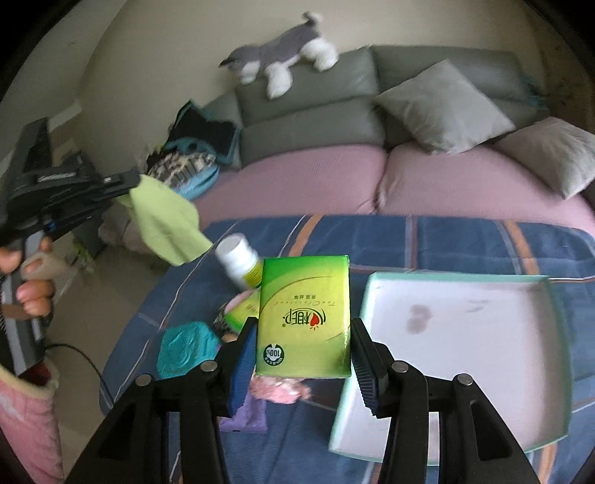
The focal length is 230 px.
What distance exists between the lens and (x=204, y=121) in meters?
1.062

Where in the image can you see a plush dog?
[283,60]

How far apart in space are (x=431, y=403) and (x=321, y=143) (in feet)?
3.355

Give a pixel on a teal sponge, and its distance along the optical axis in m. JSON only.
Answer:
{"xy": [186, 348], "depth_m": 0.235}

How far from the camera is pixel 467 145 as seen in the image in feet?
1.695

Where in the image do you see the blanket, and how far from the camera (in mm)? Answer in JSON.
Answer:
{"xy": [465, 242], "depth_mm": 313}

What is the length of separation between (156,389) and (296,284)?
3.22 inches

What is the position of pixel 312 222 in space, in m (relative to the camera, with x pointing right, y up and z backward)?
(0.026, 0.085, -0.484)

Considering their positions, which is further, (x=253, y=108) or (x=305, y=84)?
(x=253, y=108)

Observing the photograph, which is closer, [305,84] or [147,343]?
[147,343]

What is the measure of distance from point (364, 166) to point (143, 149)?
6.892 feet

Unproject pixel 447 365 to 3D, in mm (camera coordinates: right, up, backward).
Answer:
(166, -117, -201)

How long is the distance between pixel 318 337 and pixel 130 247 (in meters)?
1.558

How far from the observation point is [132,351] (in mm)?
352

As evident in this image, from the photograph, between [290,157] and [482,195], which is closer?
[482,195]

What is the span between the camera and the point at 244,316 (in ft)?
0.936

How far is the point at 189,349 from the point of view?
0.235 meters

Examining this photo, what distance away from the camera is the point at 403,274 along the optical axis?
28.2cm

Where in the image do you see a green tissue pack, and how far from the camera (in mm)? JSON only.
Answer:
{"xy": [305, 317], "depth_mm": 108}

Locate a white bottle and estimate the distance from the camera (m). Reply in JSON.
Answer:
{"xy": [242, 263], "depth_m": 0.349}

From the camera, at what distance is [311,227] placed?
467mm

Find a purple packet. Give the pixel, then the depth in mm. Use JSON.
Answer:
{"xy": [247, 415], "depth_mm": 226}

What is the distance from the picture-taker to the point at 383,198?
1.717ft
